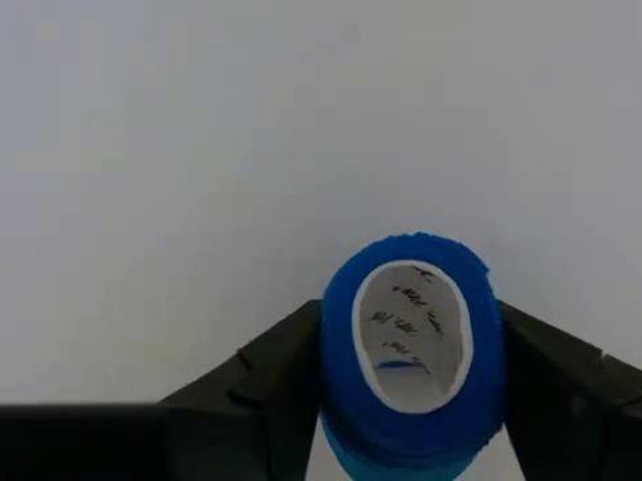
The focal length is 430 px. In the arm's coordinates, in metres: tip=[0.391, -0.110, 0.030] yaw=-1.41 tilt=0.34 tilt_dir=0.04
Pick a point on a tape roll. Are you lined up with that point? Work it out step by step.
Tape roll: pixel (411, 350)
Spot straight below the gripper: (402, 316)
Gap right in the picture ≈ 0.004 m
Gap up in the picture ≈ -0.011 m
Picture right, in the arm's axes = (cos(yaw), sin(yaw)) = (cos(-1.41), sin(-1.41)) = (0.160, -0.987)
Picture up, in the arm's axes = (-sin(yaw), cos(yaw)) = (0.987, 0.160)
Move = gap right × picture right + gap up × picture up = 0.004 × (0.160, -0.987) + (-0.011) × (0.987, 0.160) = (-0.010, -0.006) m
Target = tip + move = (0.391, -0.110) + (-0.010, -0.006) = (0.381, -0.116) m
Length of the move = √((-0.010)² + (-0.006)²) = 0.012 m
Lined up (within 0.02 m)? 0.012 < 0.02, so yes
